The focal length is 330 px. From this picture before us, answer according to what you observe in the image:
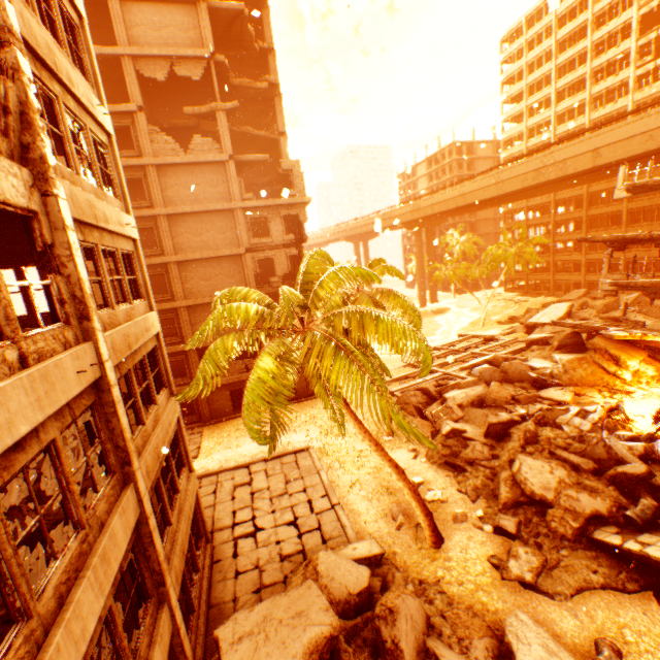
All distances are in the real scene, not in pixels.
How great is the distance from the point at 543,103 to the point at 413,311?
2069 inches

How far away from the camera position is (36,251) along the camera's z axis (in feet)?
18.7

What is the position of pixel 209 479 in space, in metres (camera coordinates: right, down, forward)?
(-6.30, 7.82, 17.31)

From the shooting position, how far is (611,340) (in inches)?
853

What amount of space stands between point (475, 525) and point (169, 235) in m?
23.6

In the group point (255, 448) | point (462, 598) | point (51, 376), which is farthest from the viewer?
point (255, 448)

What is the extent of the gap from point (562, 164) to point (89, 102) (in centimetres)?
3999

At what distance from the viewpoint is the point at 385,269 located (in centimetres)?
1917

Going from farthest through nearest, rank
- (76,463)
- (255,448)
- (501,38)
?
(501,38) → (255,448) → (76,463)

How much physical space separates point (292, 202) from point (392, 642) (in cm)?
2368

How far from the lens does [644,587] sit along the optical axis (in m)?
9.61

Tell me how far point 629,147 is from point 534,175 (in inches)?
362

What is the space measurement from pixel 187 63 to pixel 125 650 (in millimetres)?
28075

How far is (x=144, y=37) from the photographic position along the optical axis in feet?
67.2

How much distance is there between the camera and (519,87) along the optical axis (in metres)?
52.3

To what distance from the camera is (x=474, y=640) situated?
8.62 meters

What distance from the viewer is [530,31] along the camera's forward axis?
161ft

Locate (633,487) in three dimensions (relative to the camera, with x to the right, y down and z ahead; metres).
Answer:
(10.84, 5.61, 11.77)

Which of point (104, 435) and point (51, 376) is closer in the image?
point (51, 376)

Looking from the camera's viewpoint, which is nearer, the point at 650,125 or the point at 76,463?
the point at 76,463

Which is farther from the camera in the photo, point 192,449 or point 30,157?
point 192,449

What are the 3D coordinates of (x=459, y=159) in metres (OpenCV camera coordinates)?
(26.72, -35.23, 68.12)

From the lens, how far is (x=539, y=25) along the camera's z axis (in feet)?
156
